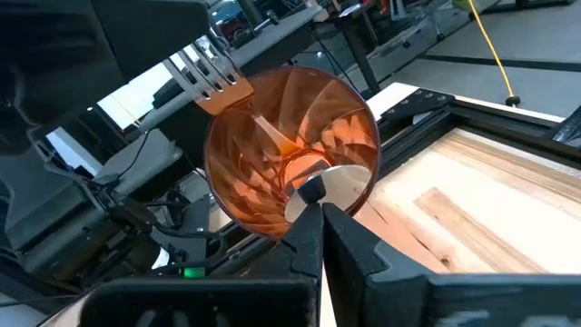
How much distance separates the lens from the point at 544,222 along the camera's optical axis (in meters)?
0.189

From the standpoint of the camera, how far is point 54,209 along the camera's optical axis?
244mm

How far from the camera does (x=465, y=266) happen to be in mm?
194

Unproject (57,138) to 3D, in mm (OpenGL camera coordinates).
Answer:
(-2255, 233, -2751)

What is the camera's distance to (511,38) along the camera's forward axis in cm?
216.2

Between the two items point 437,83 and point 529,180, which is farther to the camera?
point 437,83

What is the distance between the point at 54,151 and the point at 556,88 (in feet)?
6.729

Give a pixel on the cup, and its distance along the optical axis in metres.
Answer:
(290, 151), 0.151 metres

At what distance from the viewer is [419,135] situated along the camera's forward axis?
1.000 feet

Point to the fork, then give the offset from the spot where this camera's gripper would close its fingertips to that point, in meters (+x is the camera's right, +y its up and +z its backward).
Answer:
[211, 76], offset (-0.051, 0.060, -0.031)

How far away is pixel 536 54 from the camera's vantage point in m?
1.851

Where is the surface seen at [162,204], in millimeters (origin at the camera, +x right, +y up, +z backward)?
(-202, -63, -442)

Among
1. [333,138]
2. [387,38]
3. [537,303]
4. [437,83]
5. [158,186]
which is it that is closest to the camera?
[537,303]

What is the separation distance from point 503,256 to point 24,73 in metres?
0.261

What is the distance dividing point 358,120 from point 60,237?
10.21 inches

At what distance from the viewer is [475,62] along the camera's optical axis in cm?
216.7

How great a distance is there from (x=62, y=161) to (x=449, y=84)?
233.4cm

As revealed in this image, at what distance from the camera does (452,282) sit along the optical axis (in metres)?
0.035

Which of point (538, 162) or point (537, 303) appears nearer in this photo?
point (537, 303)
